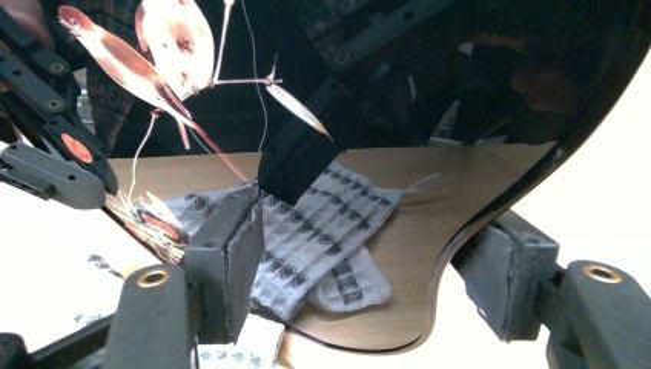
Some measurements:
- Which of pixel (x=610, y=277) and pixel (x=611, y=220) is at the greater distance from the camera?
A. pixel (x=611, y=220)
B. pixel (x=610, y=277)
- A.
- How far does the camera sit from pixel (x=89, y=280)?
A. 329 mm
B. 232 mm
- B.
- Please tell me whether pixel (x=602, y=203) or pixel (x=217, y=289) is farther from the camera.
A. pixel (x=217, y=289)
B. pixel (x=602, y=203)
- B.
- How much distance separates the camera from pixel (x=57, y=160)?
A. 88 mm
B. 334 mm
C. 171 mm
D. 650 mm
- C.
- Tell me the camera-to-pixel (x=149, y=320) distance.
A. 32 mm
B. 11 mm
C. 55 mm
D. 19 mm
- C.
